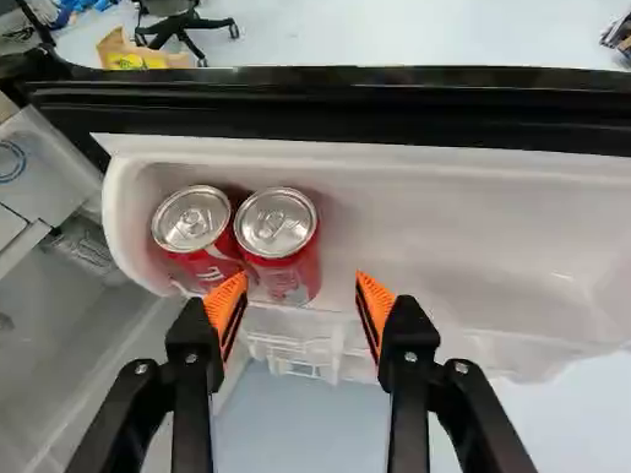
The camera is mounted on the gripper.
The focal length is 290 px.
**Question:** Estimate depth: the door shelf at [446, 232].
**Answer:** ~0.219 m.

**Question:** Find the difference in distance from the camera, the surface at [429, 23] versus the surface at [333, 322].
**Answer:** ~1.361 m.

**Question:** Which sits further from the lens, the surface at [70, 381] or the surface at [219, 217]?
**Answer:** The surface at [70, 381].

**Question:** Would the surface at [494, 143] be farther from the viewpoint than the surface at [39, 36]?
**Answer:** No.

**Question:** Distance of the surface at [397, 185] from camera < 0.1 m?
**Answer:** No.

